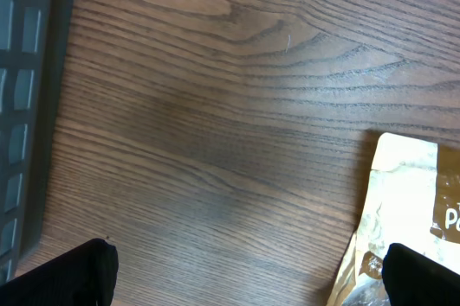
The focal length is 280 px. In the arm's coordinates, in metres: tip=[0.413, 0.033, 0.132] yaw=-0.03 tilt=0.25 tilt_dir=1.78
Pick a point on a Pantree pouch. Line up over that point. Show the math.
Pantree pouch: at (443, 207)
Going straight down, the gripper lands at: (256, 161)
Error right in the picture ~ 0.132 m
Error up in the picture ~ -0.021 m
Picture right, in the arm's axes = (cos(yaw), sin(yaw)) = (cos(-0.03), sin(-0.03)) = (1.000, -0.030)
Picture up, in the arm's axes = (-sin(yaw), cos(yaw)) = (0.030, 1.000)
Move = error right * picture right + error up * picture up = 0.132 * (1.000, -0.030) + (-0.021) * (0.030, 1.000) = (0.131, -0.025) m
Goal = tip + move = (0.413, 0.033) + (0.131, -0.025) = (0.544, 0.008) m
Length of the move = sqrt(0.131**2 + (-0.025)**2) = 0.133 m
Lined up already (within 0.02 m)? 0.133 >= 0.02, so no
